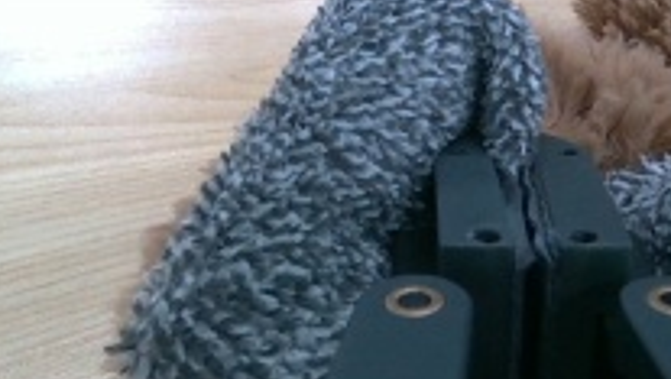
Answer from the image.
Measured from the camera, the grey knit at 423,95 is 4.4 inches away.
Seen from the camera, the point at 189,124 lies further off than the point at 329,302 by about 5.8 inches.
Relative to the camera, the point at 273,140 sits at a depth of 4.1 inches.
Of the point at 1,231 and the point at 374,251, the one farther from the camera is the point at 1,231.
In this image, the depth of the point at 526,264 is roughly 3.6 inches.
